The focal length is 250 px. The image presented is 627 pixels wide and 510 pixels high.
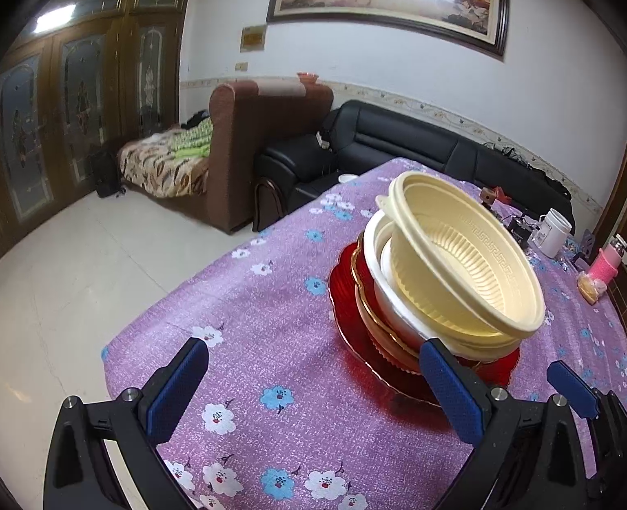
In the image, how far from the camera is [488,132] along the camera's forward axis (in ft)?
4.07

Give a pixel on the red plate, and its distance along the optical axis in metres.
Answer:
(344, 293), 0.195 metres

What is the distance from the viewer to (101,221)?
151.3cm

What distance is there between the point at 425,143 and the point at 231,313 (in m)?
1.54

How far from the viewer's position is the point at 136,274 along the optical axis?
1199mm

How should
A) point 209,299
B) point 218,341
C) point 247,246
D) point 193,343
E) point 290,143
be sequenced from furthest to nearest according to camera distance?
point 290,143, point 247,246, point 209,299, point 218,341, point 193,343

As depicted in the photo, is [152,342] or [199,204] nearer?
[152,342]

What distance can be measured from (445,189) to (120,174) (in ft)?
8.82

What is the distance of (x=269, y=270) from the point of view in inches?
10.09

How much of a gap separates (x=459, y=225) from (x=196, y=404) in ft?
0.86

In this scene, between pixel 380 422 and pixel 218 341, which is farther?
pixel 218 341

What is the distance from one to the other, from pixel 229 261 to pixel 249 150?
1178 mm

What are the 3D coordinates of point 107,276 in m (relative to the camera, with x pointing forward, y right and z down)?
(1.142, -1.259, 0.115)

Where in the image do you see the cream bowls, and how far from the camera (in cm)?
(471, 269), 19.3 cm

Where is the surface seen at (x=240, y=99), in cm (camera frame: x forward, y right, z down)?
(100.2, -34.6, -74.6)

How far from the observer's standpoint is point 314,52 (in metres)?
1.52

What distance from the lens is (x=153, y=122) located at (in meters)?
2.22

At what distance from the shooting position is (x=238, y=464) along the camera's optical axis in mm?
114

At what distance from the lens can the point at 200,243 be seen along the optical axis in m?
1.45
